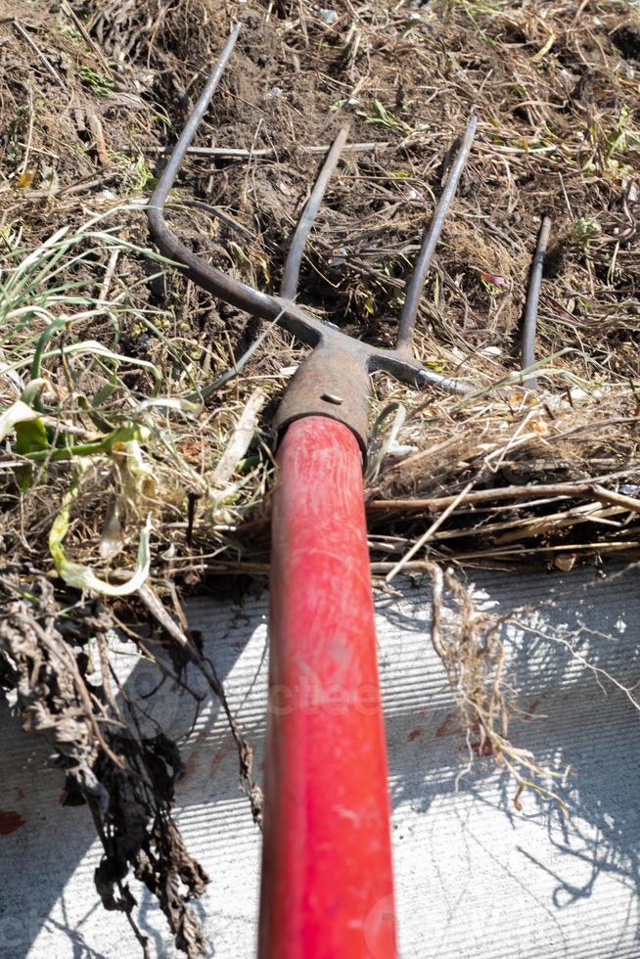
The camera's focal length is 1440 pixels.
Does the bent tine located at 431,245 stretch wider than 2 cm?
no
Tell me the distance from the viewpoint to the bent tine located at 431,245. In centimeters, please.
89.5 cm
